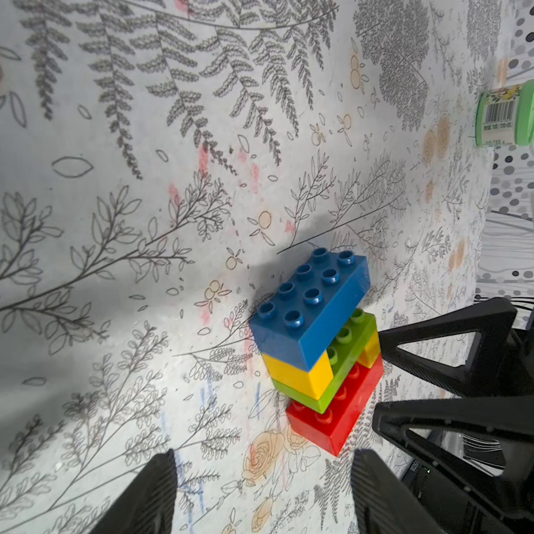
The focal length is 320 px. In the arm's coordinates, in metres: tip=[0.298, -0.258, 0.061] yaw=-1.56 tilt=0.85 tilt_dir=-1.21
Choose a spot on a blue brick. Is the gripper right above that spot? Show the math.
Blue brick: pixel (296, 324)
Going straight down, the gripper lands at: (168, 397)
Gap right in the image ≈ 0.049 m
Gap up in the image ≈ 0.023 m
Image right, in the arm's axes = (cos(yaw), sin(yaw)) = (cos(-1.56), sin(-1.56)) = (0.011, -1.000)
Image up, in the arm's axes = (-sin(yaw), cos(yaw)) = (1.000, 0.011)
Move = gap right * image right + gap up * image up = 0.049 * (0.011, -1.000) + 0.023 * (1.000, 0.011) = (0.024, -0.049) m
New position = tip + move = (0.298, -0.258) + (0.024, -0.049) = (0.322, -0.307) m
Distance to move = sqrt(0.024^2 + (-0.049)^2) = 0.055 m
Lined up (within 0.02 m)? 0.055 >= 0.02, so no
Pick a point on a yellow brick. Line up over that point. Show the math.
Yellow brick: pixel (308, 381)
Going straight down, the gripper lands at: (168, 397)
Gap right in the image ≈ 0.055 m
Gap up in the image ≈ -0.003 m
Image right, in the arm's axes = (cos(yaw), sin(yaw)) = (cos(-1.56), sin(-1.56)) = (0.011, -1.000)
Image up, in the arm's axes = (-sin(yaw), cos(yaw)) = (1.000, 0.011)
Move = gap right * image right + gap up * image up = 0.055 * (0.011, -1.000) + (-0.003) * (1.000, 0.011) = (-0.002, -0.055) m
New position = tip + move = (0.298, -0.258) + (-0.002, -0.055) = (0.296, -0.313) m
Distance to move = sqrt((-0.002)^2 + (-0.055)^2) = 0.055 m
Lined up already (within 0.02 m)? 0.055 >= 0.02, so no
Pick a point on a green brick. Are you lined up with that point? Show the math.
Green brick: pixel (349, 342)
Going straight down, the gripper lands at: (168, 397)
Gap right in the image ≈ 0.092 m
Gap up in the image ≈ 0.004 m
Image right, in the arm's axes = (cos(yaw), sin(yaw)) = (cos(-1.56), sin(-1.56)) = (0.011, -1.000)
Image up, in the arm's axes = (-sin(yaw), cos(yaw)) = (1.000, 0.011)
Move = gap right * image right + gap up * image up = 0.092 * (0.011, -1.000) + 0.004 * (1.000, 0.011) = (0.005, -0.092) m
New position = tip + move = (0.298, -0.258) + (0.005, -0.092) = (0.303, -0.350) m
Distance to move = sqrt(0.005^2 + (-0.092)^2) = 0.092 m
Lined up (within 0.02 m)? 0.092 >= 0.02, so no
